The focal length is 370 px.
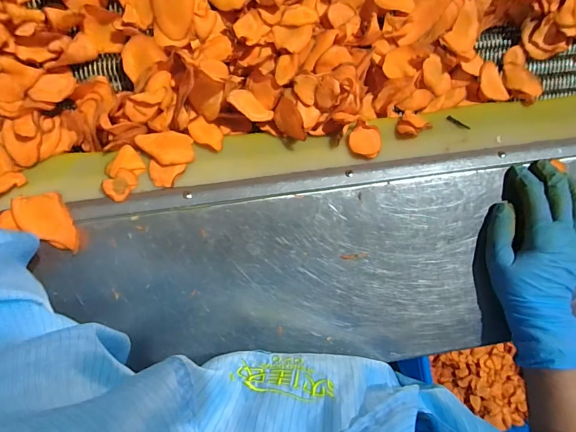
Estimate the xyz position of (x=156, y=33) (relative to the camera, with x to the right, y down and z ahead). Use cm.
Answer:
(-13.8, -19.2, 39.2)

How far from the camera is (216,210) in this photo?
1.196 ft

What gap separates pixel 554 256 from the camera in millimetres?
339

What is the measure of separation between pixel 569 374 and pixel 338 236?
232mm

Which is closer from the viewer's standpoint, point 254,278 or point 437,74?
point 254,278

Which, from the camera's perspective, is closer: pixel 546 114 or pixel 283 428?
pixel 283 428

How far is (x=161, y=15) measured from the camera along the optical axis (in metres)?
0.389

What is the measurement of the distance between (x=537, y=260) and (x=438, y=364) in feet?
3.682

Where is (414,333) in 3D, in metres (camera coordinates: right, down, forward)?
(0.131, 0.121, 0.385)

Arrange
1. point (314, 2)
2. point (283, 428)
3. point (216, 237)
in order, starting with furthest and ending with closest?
point (314, 2), point (216, 237), point (283, 428)

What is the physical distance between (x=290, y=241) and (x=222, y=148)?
12.0cm

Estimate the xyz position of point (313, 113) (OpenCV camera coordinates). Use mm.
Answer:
(26, -105, 378)

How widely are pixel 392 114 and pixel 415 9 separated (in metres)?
0.111

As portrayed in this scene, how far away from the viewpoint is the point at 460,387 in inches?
51.64

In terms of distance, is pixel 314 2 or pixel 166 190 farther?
pixel 314 2

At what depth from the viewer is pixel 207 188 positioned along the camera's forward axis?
36.9 cm

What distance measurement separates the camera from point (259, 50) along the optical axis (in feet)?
1.301

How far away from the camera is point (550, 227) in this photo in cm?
34.9

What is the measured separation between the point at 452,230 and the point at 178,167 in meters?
0.286

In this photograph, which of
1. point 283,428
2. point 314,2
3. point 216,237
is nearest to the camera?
point 283,428

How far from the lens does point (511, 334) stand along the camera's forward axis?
36.6 centimetres

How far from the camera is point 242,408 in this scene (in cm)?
23.2

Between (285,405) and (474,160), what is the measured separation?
0.303m
